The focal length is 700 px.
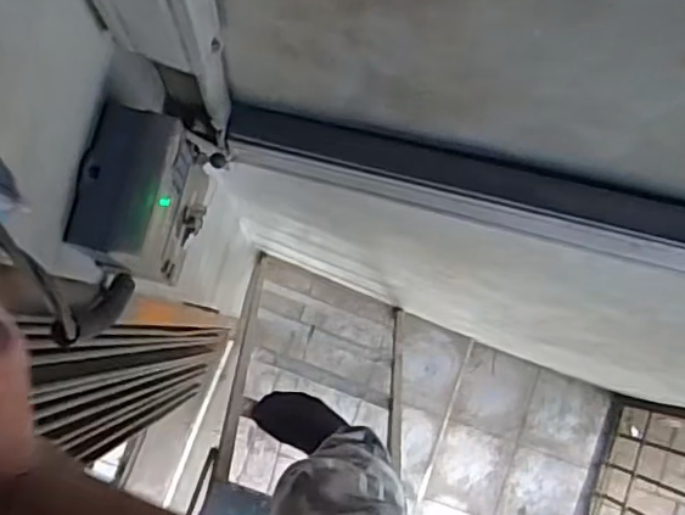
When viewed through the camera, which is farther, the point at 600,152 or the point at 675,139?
the point at 600,152

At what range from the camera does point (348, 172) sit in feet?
2.472

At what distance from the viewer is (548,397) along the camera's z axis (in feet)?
8.590

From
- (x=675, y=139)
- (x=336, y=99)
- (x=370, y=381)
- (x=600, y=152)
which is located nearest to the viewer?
(x=675, y=139)

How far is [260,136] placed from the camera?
0.751m

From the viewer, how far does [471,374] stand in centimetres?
263.5

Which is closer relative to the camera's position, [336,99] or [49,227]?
[49,227]

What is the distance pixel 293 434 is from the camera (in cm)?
126.9

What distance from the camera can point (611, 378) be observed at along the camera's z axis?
2.127 m

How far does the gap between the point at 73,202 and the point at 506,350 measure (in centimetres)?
220.8

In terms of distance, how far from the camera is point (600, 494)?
8.494 feet

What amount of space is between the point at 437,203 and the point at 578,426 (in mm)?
2184

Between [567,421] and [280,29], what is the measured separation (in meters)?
2.433

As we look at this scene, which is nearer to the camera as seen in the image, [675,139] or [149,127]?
[675,139]

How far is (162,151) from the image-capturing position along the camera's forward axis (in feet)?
1.928

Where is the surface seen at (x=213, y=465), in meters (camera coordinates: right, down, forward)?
(-0.190, 0.310, 1.053)

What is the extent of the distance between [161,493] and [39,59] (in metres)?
2.039

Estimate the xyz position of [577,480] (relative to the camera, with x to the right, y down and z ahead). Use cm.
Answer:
(90.2, 85.2, 263.4)

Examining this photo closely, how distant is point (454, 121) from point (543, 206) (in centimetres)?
13.3

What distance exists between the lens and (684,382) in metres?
1.848

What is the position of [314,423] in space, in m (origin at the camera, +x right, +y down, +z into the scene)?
(-0.048, 0.299, 1.268)

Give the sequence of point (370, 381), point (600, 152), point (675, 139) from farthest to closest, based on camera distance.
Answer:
point (370, 381)
point (600, 152)
point (675, 139)

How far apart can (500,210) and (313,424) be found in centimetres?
70.4
